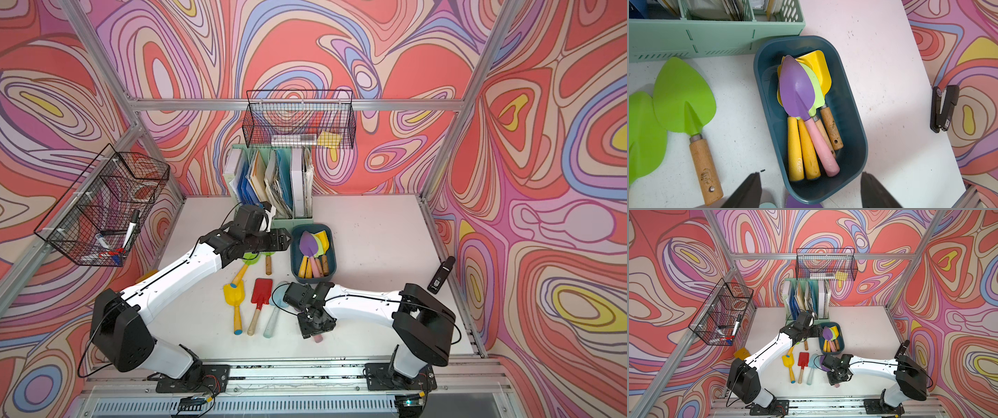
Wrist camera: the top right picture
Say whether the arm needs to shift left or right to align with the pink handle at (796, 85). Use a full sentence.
For alignment with the pink handle at (796, 85), the direction of travel is left.
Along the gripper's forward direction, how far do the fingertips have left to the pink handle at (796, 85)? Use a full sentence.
Along the tool axis, the pink handle at (796, 85) sits beyond the tool tip by 17.7 centimeters.
